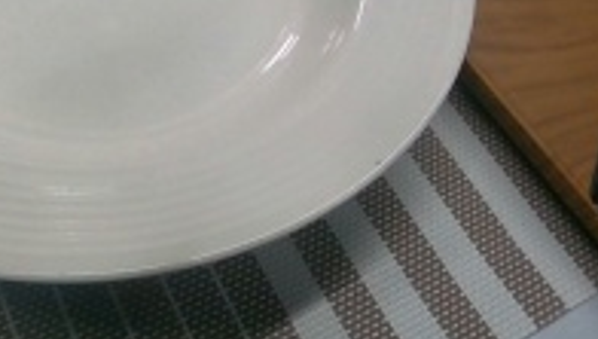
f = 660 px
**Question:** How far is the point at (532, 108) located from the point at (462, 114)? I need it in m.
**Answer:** Approximately 0.022 m.

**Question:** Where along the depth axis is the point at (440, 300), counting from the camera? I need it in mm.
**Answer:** Around 180 mm.

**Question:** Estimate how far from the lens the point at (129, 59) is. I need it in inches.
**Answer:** 7.6 in.

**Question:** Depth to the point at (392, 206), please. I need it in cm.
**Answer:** Approximately 19.1 cm.

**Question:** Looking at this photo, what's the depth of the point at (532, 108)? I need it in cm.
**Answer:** Looks like 21.1 cm.

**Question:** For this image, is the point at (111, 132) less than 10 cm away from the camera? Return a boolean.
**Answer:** False

